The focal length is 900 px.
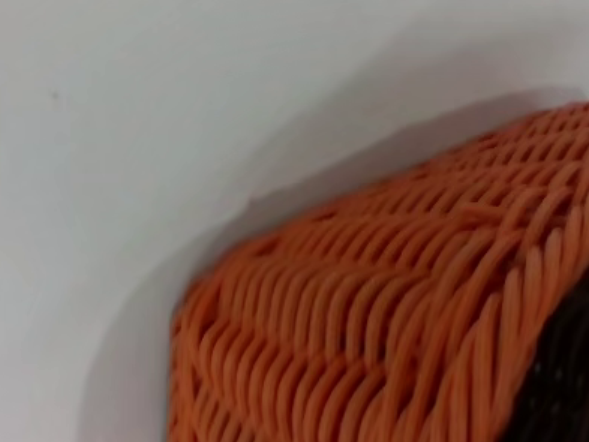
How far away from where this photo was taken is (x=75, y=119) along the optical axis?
0.553 ft

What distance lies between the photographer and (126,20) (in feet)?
0.56

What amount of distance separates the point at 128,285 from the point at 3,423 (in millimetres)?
36

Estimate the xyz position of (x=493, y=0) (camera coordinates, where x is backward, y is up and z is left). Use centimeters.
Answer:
(-26.6, 6.4, -5.8)

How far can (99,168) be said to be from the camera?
6.97 inches

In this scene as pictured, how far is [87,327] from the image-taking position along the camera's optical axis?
187 millimetres

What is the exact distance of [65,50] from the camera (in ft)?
0.53

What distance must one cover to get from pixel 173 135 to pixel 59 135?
2.7cm

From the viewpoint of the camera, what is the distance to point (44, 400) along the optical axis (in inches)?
7.27

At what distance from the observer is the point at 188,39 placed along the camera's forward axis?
18.3 cm

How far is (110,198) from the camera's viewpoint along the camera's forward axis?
0.18 metres

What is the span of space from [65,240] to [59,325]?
0.059 ft

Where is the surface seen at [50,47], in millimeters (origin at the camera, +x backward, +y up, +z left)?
(-159, 30, 42)

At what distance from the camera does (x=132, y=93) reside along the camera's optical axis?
0.579 ft

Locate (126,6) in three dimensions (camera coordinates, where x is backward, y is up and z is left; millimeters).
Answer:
(-170, 39, 31)
